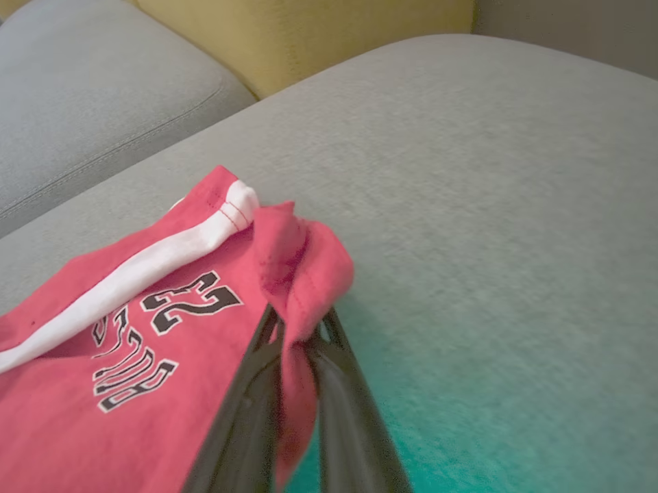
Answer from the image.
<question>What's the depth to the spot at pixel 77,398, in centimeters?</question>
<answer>10.2 centimeters</answer>
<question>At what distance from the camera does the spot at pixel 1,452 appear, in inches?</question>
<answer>3.7 inches</answer>
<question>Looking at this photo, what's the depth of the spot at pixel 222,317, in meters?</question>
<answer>0.115 meters</answer>
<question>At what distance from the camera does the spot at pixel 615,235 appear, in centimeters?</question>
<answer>14.1 centimeters</answer>
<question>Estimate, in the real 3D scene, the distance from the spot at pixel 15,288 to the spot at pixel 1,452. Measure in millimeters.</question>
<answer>140 millimeters</answer>
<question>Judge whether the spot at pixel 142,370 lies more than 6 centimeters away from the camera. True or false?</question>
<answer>true</answer>
